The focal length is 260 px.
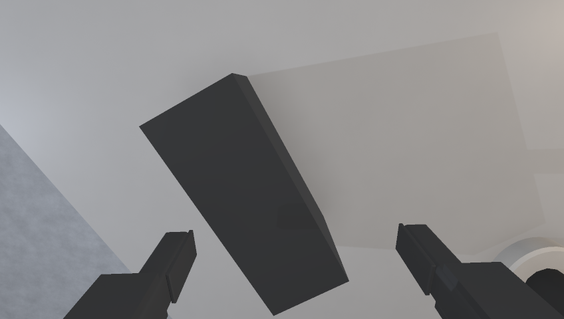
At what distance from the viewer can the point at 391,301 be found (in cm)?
29.5

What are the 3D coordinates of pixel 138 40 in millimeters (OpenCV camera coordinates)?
(-114, -95, 208)

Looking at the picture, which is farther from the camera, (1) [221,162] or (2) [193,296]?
(2) [193,296]

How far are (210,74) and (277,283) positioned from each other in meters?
0.169

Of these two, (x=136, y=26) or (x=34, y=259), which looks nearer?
(x=136, y=26)

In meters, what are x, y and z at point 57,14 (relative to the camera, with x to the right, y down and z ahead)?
(-0.172, -0.111, 0.201)

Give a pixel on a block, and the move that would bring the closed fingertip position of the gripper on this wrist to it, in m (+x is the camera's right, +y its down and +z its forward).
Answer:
(249, 191), offset (-0.027, -0.023, 0.018)

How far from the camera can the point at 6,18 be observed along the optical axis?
20.0 cm

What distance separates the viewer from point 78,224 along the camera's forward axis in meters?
1.144

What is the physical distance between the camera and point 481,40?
0.720ft

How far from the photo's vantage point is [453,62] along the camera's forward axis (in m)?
0.224

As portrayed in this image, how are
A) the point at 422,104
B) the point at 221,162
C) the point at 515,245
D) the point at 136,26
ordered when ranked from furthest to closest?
the point at 515,245 → the point at 422,104 → the point at 136,26 → the point at 221,162

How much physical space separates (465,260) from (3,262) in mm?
1748

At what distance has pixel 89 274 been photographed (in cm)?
121.8

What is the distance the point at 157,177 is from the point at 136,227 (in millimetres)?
59

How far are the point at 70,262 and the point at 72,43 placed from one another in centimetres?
139.3

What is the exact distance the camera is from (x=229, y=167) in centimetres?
14.9

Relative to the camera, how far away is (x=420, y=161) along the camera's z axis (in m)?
0.248
